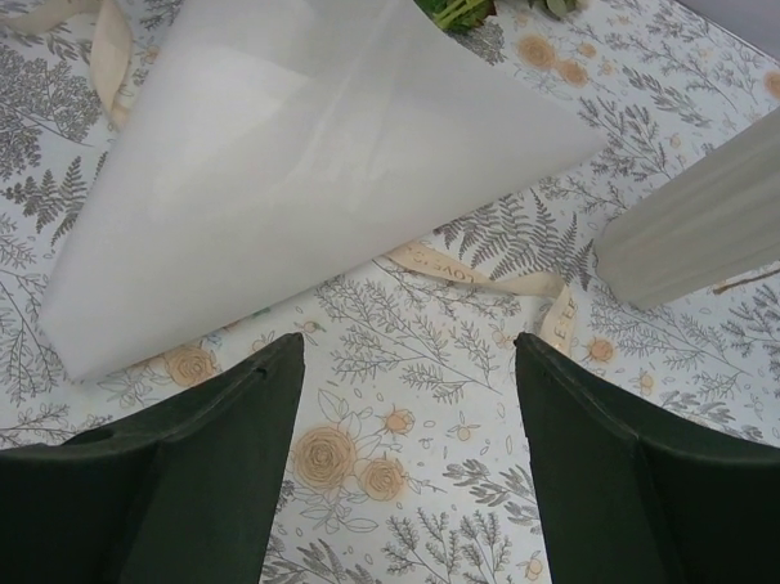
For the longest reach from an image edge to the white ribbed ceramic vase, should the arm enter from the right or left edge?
left
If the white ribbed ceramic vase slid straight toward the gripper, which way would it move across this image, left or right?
left
